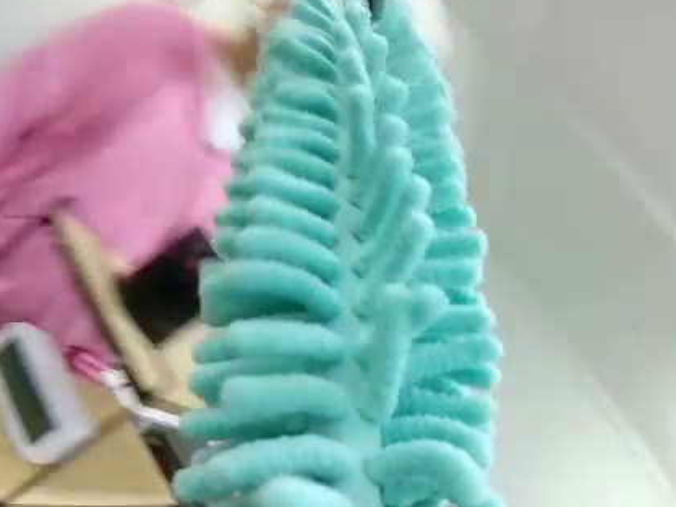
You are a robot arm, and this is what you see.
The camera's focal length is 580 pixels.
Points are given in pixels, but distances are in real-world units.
[INFO] dist pixel (521, 489) to pixel (535, 0): 2.93m
[INFO] depth of pixel (521, 489): 3.48m
[INFO] pixel (650, 23) or pixel (527, 206) farther away: pixel (527, 206)
[INFO] dist pixel (430, 10) to pixel (91, 452): 2.56m
[INFO] Euclidean pixel (650, 23)–pixel (527, 206): 1.53m
[INFO] range to pixel (430, 10): 2.63m
[INFO] closer to camera (pixel (535, 0) vs pixel (91, 452)): pixel (91, 452)
[INFO] distance camera to pixel (529, 151): 2.79m
